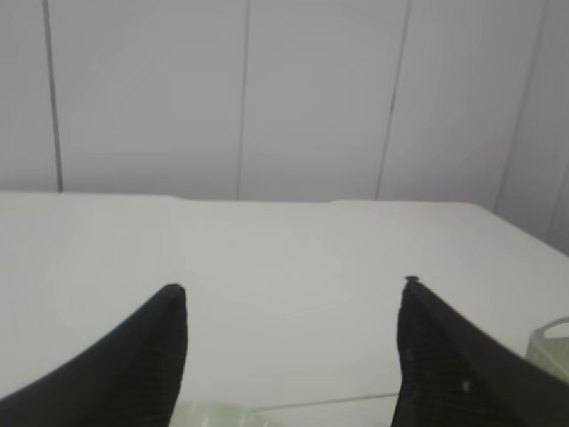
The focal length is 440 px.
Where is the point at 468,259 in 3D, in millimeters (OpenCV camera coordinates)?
(340, 112, 813)

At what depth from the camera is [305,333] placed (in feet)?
1.807

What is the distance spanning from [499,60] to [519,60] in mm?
53

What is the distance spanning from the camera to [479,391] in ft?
0.241

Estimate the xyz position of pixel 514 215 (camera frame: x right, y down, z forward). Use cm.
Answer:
(57.5, 4.2, 110.6)

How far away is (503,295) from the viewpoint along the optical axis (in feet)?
2.299

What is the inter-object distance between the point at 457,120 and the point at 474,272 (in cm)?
41.5

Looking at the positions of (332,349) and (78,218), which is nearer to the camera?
(332,349)

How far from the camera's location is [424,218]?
98.3cm

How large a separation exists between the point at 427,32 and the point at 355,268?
0.537 m

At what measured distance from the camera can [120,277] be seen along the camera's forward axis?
0.614 meters

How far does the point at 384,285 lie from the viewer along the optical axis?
686 mm

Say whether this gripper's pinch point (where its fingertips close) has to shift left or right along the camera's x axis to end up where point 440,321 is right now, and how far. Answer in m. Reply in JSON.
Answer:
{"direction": "right", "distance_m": 0.031}

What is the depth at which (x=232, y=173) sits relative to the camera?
3.121 feet

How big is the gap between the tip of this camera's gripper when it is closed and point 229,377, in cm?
38.4

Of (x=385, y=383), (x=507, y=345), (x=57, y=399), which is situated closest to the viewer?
(x=57, y=399)

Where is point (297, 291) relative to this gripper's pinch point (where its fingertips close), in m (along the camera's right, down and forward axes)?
(0.016, 0.103, 0.519)

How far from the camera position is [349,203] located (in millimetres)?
1014

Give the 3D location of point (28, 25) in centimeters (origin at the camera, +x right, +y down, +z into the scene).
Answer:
(-43.5, -29.3, 74.6)

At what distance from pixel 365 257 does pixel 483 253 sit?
0.815 feet

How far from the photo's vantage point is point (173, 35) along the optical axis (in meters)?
0.808

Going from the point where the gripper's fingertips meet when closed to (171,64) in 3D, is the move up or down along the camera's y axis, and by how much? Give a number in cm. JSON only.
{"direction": "up", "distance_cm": 28.4}

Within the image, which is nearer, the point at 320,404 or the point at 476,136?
the point at 320,404

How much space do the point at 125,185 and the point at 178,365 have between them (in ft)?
2.801

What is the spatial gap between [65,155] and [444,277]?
731 mm

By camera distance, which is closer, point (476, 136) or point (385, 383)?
point (385, 383)

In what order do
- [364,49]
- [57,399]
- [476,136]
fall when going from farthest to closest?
[476,136] > [364,49] > [57,399]
